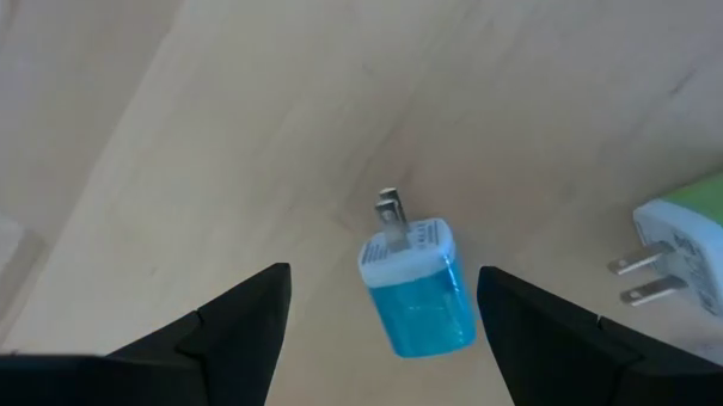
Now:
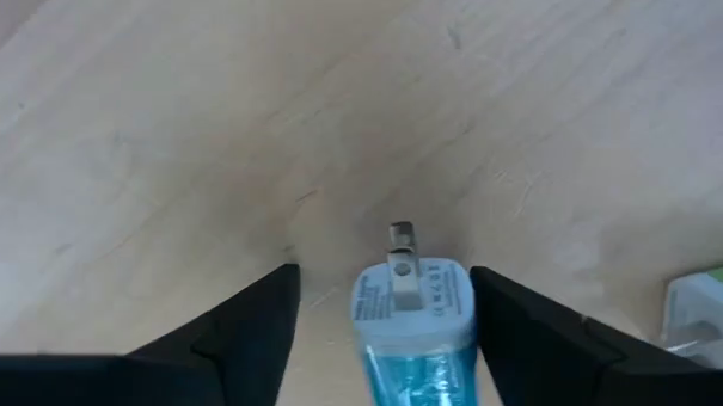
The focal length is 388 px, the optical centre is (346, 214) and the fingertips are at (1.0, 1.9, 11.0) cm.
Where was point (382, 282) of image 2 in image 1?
[381, 242]
